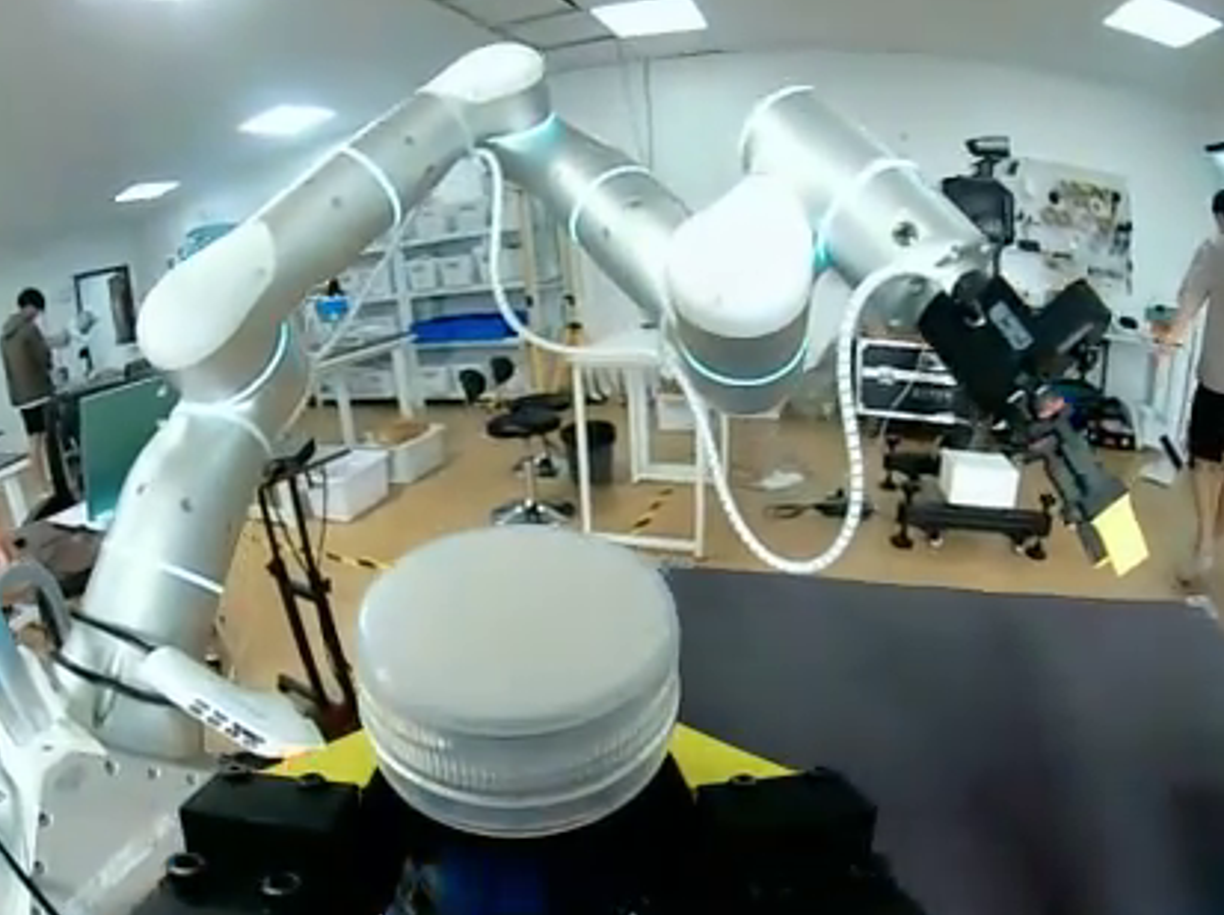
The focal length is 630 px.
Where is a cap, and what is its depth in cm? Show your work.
Pixel: (520, 647)
Edges: (360, 682), (677, 682)
Size in the image = 677 - 360 = 317 px
Physical size ≈ 4.0 cm
Distance from the camera = focal length * physical size / size in the image = 630 * 4.0 / 317 = 7.9 cm
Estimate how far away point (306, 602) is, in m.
1.977
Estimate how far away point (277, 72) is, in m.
2.795
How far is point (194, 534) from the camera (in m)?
0.449
